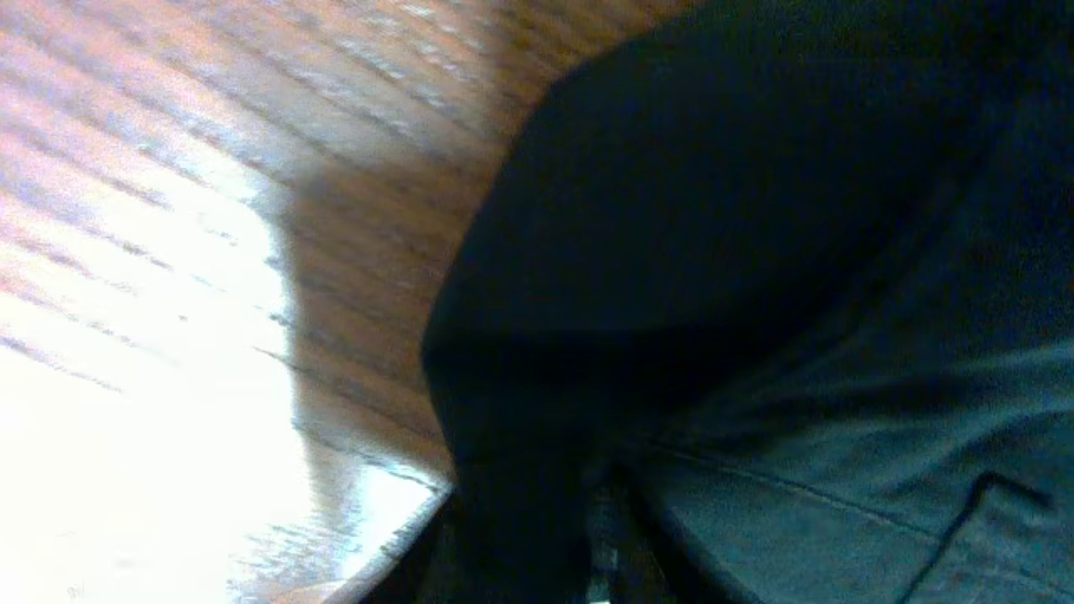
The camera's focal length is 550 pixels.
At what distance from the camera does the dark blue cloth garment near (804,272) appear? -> 8.7 centimeters.
